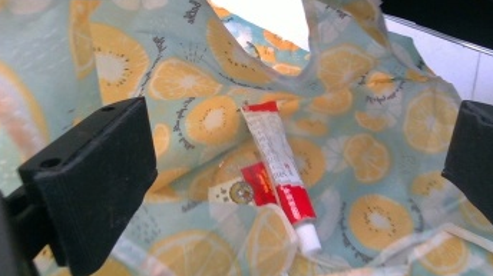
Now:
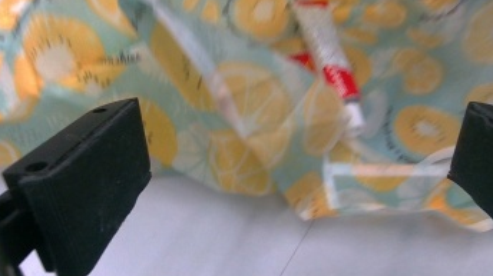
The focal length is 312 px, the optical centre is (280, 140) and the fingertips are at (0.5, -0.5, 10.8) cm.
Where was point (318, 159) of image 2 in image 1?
out of view
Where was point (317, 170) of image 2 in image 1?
out of view
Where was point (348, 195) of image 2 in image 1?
out of view
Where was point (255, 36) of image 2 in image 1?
[208, 144]
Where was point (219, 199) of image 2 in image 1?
out of view
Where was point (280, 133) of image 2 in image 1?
out of view
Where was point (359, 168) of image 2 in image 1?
out of view
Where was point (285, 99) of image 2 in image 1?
[227, 249]
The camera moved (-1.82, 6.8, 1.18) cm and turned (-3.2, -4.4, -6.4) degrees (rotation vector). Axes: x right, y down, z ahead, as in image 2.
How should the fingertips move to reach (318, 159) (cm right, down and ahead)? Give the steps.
Same point in image 1: out of view, so can't triangulate
Depth by eye ≈ 18.4 cm
Right of the camera = (x - centre x) × depth / focal length = (318 - 280) × 18.4 / 312 = 2.2 cm
Down from the camera = (y - centre y) × depth / focal length = (159 - 140) × 18.4 / 312 = 1.1 cm
Offset = (right, down, depth) - fingertips = (2.2, 1.1, 18.4) - (0.5, -0.5, 10.8) = (1.7, 1.6, 7.6) cm
Would closing now pinch that exact spot? no
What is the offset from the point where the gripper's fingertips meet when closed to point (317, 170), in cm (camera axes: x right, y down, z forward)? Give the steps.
Same point in image 1: out of view, so can't triangulate
Depth by eye ≈ 18.6 cm
Right of the camera = (x - centre x) × depth / focal length = (317 - 280) × 18.6 / 312 = 2.2 cm
Down from the camera = (y - centre y) × depth / focal length = (170 - 140) × 18.6 / 312 = 1.8 cm
Offset = (right, down, depth) - fingertips = (2.2, 1.8, 18.6) - (0.5, -0.5, 10.8) = (1.7, 2.3, 7.8) cm
Would closing now pinch that exact spot? no
